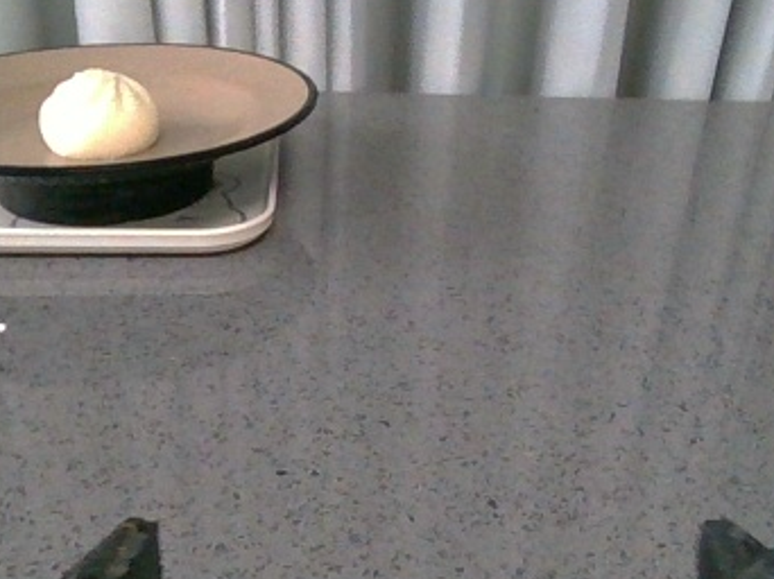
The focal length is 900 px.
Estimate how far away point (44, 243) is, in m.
0.41
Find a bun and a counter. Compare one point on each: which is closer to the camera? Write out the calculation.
Bun: at (96, 114), depth ≈ 43.3 cm
Counter: at (519, 401), depth ≈ 31.9 cm
Depths: 31.9 < 43.3
Closer to the camera: counter
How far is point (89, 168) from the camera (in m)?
0.37
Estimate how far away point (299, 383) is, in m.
0.33
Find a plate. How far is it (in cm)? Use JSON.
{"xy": [227, 93], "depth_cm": 51.1}
